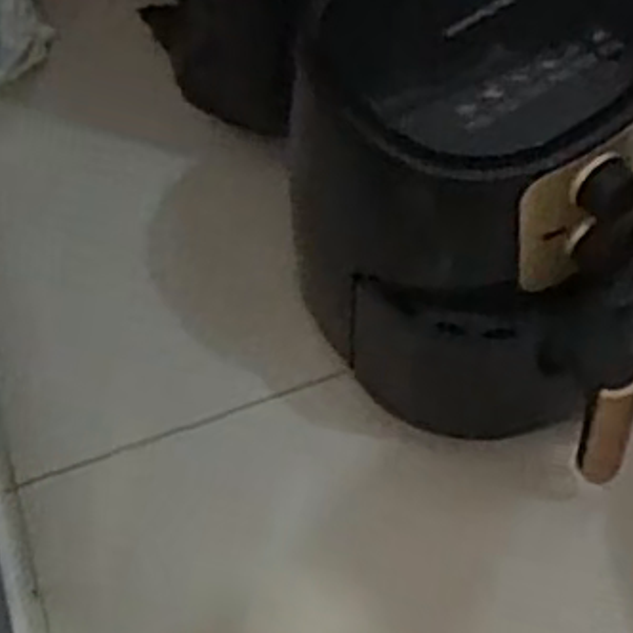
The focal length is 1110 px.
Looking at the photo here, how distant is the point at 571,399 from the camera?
2.607 feet

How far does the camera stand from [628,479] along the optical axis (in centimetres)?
83.9

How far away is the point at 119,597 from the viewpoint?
32.78 inches

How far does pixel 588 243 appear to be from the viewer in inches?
27.03

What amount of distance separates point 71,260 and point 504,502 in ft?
1.325

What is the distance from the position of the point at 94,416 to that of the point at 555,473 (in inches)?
14.06

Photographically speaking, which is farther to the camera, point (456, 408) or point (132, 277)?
point (132, 277)

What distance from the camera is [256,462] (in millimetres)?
868

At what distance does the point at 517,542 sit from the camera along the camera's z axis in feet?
2.744

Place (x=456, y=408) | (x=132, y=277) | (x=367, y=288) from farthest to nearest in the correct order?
(x=132, y=277)
(x=456, y=408)
(x=367, y=288)

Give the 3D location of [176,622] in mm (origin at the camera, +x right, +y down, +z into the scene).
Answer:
(-103, 225, 827)

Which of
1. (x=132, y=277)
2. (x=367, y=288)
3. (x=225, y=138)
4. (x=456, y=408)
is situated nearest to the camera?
(x=367, y=288)

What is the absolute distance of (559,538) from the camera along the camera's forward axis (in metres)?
0.835

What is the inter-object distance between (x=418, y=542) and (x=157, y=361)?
0.248 meters

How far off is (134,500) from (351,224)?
0.280m

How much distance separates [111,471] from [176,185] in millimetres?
279

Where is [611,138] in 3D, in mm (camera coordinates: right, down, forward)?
(169, -102, 633)

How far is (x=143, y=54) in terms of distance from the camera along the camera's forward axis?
109.1 cm

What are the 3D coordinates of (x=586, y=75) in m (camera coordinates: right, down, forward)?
(0.158, -0.141, 0.645)

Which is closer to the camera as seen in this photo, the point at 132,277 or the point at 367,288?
the point at 367,288

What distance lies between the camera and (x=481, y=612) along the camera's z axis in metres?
0.821

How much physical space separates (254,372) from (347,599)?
192 mm

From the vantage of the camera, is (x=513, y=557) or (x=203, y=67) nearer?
(x=513, y=557)
